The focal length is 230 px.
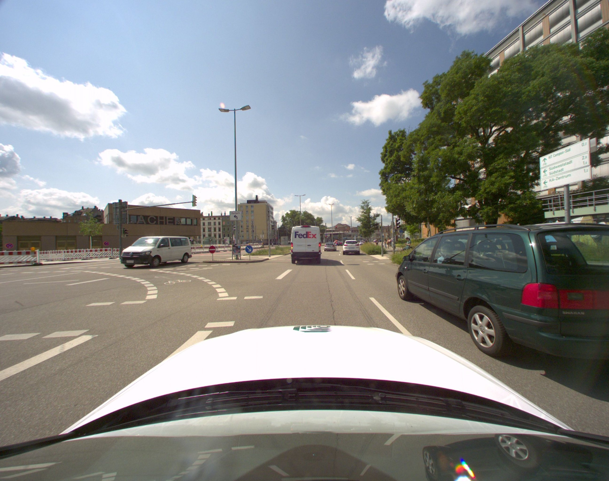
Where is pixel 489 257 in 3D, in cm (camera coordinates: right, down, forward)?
(236, 24, 298)

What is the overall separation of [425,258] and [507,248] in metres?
1.98

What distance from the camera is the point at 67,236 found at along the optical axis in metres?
30.0

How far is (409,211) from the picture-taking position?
11409mm

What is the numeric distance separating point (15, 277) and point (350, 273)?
15.0 m

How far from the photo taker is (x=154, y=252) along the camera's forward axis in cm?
1408

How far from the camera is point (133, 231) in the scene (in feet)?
115

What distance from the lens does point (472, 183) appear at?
20.9 metres

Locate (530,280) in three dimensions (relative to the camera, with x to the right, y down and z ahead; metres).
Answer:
(2.38, 0.44, 2.44)

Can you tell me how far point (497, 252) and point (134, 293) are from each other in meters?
8.70

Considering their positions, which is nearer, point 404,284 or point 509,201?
point 404,284

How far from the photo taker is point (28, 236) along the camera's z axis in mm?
27894

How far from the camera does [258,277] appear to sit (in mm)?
9795

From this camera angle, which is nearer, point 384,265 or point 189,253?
point 384,265

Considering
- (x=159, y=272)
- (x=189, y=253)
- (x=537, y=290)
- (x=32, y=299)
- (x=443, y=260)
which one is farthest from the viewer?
(x=189, y=253)

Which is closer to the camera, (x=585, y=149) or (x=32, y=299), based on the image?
(x=585, y=149)

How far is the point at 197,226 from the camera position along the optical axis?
41655 mm

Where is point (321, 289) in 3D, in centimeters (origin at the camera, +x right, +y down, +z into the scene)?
(39, 155, 714)

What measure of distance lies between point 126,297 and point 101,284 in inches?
130

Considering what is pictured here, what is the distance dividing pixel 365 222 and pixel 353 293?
77.8ft

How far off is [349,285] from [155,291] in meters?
6.20

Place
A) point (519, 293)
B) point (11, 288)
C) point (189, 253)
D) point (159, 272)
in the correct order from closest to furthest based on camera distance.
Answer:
1. point (519, 293)
2. point (11, 288)
3. point (159, 272)
4. point (189, 253)

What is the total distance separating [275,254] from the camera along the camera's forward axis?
85.5 feet
